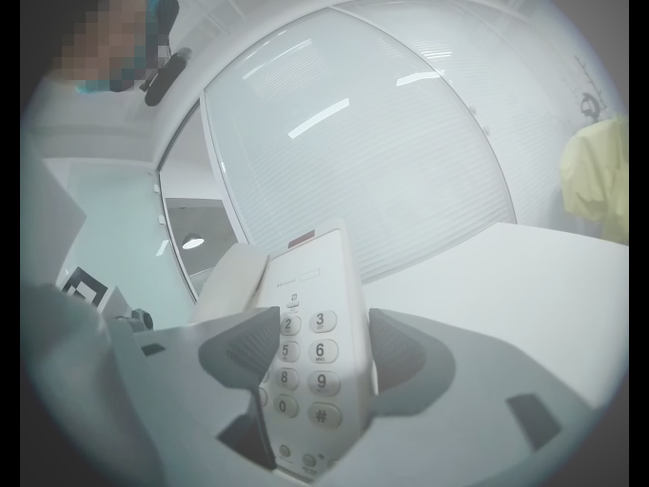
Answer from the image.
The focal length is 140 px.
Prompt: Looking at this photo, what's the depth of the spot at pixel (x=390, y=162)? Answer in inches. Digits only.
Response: 16.1

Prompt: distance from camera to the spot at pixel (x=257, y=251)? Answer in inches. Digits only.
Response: 5.4

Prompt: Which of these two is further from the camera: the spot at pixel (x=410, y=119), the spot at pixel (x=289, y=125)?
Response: spot at pixel (x=289, y=125)

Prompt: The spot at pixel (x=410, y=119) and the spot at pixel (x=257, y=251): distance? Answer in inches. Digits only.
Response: 23.4

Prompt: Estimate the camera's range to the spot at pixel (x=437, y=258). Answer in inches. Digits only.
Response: 15.2

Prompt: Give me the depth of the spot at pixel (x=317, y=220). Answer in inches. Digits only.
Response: 20.1

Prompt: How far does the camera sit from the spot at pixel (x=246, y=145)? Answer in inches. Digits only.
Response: 20.9

